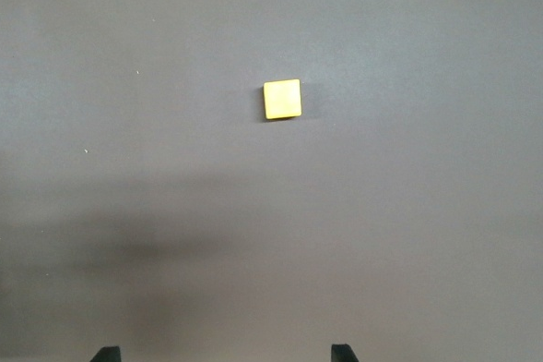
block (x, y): x=282, y=98
